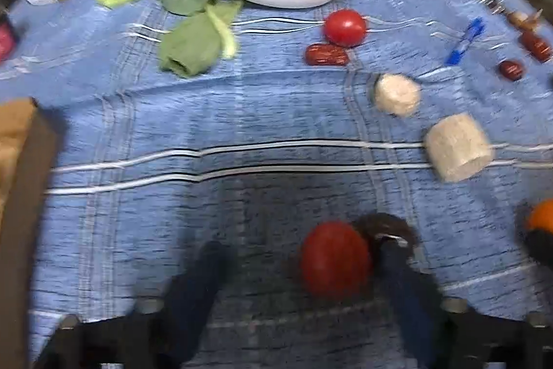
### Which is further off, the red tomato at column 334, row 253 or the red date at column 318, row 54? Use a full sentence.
Out of the red tomato at column 334, row 253 and the red date at column 318, row 54, the one further from the camera is the red date.

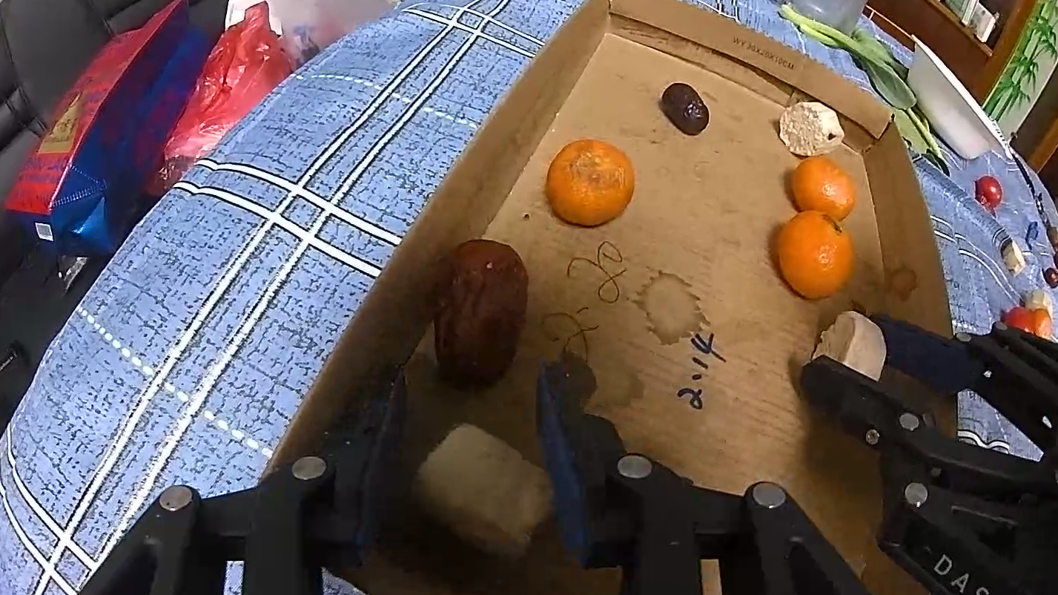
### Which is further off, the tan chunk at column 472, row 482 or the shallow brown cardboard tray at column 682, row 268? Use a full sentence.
Out of the tan chunk at column 472, row 482 and the shallow brown cardboard tray at column 682, row 268, the one further from the camera is the shallow brown cardboard tray.

